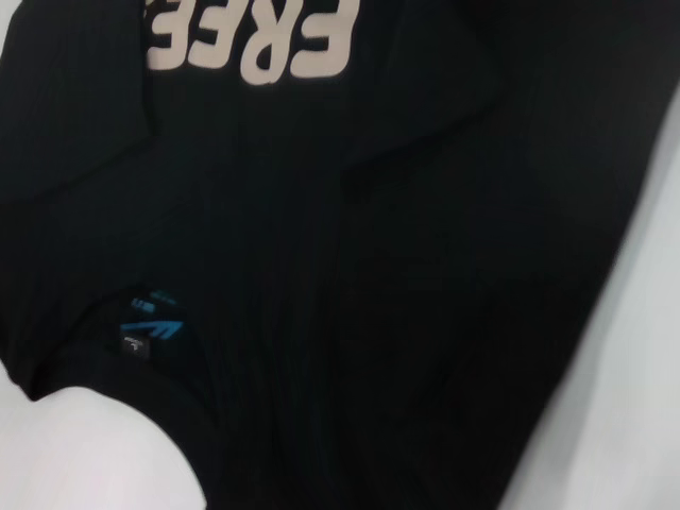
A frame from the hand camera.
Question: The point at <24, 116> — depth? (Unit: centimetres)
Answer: Roughly 44.7 centimetres from the viewpoint.

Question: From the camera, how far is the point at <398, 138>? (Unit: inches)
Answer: Maybe 11.2 inches.

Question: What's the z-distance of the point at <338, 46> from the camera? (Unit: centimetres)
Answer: Looks like 31.4 centimetres.

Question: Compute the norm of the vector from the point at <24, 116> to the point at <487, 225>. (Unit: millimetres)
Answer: My estimate is 348 millimetres.

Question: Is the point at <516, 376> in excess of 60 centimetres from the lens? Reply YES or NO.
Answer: NO.

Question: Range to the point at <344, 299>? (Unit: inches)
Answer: Close to 11.0 inches.

